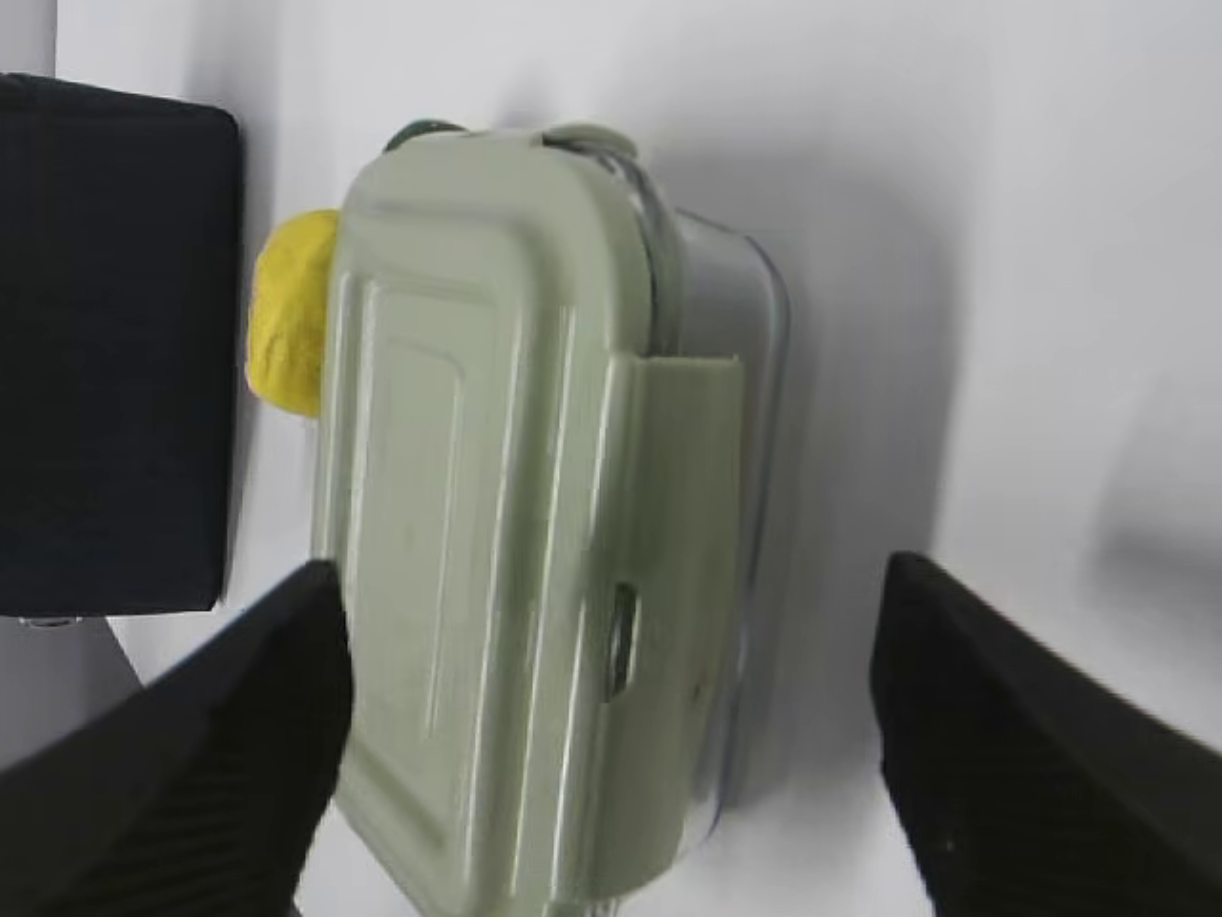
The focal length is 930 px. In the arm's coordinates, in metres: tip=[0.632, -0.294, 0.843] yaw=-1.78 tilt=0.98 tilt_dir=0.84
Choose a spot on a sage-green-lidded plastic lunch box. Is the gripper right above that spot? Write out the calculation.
Sage-green-lidded plastic lunch box: at (531, 520)
Where the gripper would land: (879, 573)
Offset right in the picture ≈ -0.022 m
Offset up in the picture ≈ 0.012 m
Picture right, in the arm's axes = (cos(yaw), sin(yaw)) = (cos(-1.78), sin(-1.78)) = (-0.208, -0.978)
Picture up, in the arm's axes = (-sin(yaw), cos(yaw)) = (0.978, -0.208)
Move = offset right × picture right + offset up × picture up = -0.022 × (-0.208, -0.978) + 0.012 × (0.978, -0.208) = (0.016, 0.019) m
Goal = tip + move = (0.632, -0.294) + (0.016, 0.019) = (0.648, -0.275) m
Distance to move = √(0.016² + 0.019²) = 0.025 m
Lined up (within 0.02 m)? 0.025 ≥ 0.02, so no
